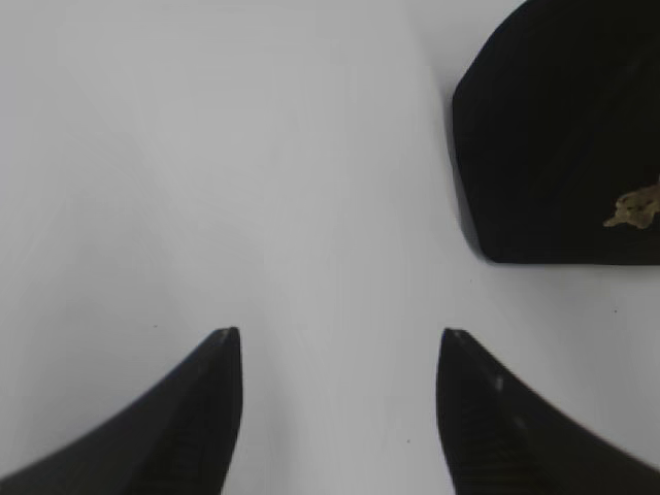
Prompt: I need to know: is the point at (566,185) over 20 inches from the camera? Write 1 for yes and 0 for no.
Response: 0

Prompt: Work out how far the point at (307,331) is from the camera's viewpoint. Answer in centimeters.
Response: about 25.6 centimeters

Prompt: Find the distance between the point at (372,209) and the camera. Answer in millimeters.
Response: about 296 millimeters

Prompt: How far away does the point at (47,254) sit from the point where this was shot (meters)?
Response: about 0.254 meters

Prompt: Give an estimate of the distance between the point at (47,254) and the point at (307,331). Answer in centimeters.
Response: about 13.5 centimeters

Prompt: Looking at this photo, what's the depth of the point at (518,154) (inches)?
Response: about 10.2 inches

